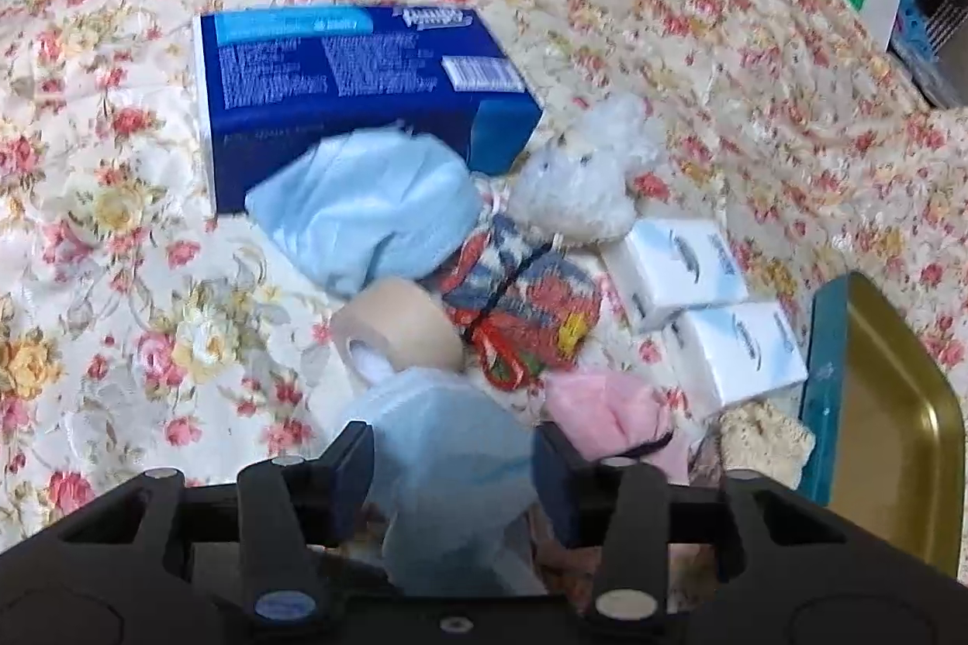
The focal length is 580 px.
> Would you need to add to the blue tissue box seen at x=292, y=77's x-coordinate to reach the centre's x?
yes
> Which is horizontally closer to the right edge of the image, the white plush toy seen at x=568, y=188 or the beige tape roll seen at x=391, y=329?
the white plush toy
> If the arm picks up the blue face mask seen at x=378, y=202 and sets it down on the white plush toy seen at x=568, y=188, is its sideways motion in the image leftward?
no
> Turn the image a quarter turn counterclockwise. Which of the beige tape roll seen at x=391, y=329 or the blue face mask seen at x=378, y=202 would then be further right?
the beige tape roll
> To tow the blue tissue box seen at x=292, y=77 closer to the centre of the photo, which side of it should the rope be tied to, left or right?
right
